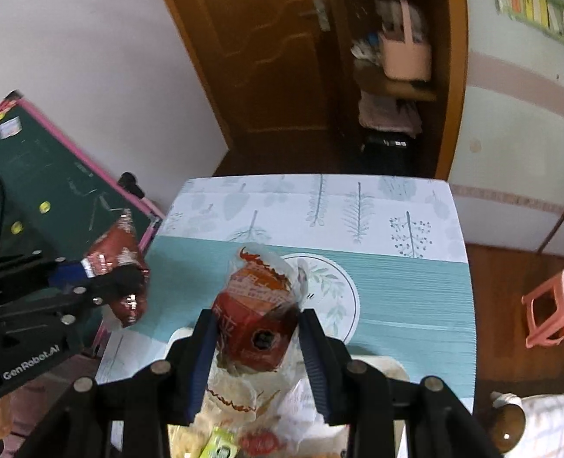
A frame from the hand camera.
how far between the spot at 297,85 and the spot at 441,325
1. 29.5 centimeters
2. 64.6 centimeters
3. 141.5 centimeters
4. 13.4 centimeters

3. 141.5 centimeters

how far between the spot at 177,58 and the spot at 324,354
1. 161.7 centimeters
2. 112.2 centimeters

1. 161.7 centimeters

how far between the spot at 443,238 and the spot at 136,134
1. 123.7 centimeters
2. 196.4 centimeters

1. 123.7 centimeters

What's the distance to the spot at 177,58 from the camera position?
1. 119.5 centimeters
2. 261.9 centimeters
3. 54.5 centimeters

1. 119.5 centimeters

